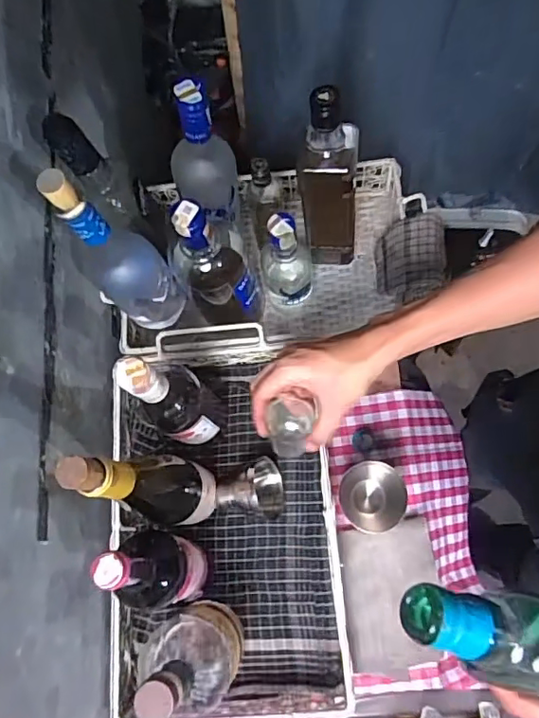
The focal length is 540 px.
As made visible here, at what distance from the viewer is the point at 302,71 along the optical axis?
2.292 feet

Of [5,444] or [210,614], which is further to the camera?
[210,614]

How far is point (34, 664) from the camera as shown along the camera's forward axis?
18.01 inches

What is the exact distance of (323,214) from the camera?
62.3cm

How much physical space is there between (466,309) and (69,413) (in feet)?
1.345

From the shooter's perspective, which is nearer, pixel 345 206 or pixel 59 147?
pixel 59 147

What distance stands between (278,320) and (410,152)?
345mm

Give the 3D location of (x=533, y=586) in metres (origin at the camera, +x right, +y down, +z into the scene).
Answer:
(0.355, 0.306, 0.722)

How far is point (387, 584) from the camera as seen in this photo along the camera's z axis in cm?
64.1

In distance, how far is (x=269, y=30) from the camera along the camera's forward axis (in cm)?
68.5

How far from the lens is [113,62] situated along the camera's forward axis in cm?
106.2

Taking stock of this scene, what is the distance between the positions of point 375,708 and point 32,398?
1.728 feet

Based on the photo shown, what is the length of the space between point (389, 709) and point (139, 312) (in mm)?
554

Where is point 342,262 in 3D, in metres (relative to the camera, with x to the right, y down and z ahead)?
(0.104, -0.136, 0.763)

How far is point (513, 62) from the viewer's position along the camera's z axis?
66.4 centimetres

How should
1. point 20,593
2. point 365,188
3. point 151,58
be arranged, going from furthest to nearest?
point 151,58
point 365,188
point 20,593

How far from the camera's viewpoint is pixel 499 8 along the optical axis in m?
0.593

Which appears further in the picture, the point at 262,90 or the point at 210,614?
the point at 262,90

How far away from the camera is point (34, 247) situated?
0.535 metres

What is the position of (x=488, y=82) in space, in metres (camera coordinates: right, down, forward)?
(0.288, -0.363, 0.706)

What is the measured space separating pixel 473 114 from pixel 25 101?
58.2cm

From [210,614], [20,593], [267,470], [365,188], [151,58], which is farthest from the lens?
[151,58]

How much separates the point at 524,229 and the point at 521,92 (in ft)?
0.894
